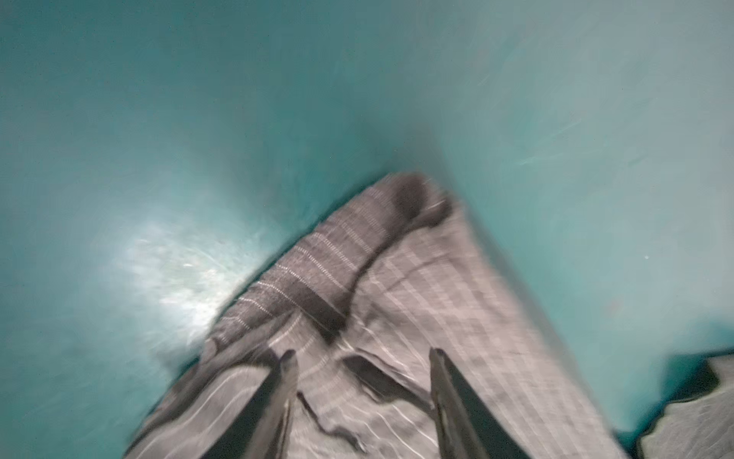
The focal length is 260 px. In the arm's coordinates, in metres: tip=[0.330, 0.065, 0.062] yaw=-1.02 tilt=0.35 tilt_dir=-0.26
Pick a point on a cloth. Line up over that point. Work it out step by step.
Cloth: at (385, 285)
Going straight down, the gripper lands at: (337, 301)
Error right in the picture ~ 0.027 m
Error up in the picture ~ 0.008 m
Picture right, in the arm's axes = (cos(yaw), sin(yaw)) = (cos(-1.02), sin(-1.02)) = (0.523, -0.852)
Picture up, in the arm's axes = (-sin(yaw), cos(yaw)) = (0.852, 0.523)
Move = error right * picture right + error up * picture up = 0.027 * (0.523, -0.852) + 0.008 * (0.852, 0.523) = (0.021, -0.019) m
Target = tip + move = (0.330, 0.065) + (0.021, -0.019) = (0.351, 0.046) m
Length of the move = sqrt(0.021**2 + (-0.019)**2) = 0.028 m
Lined up already (within 0.02 m)? 0.028 >= 0.02, so no
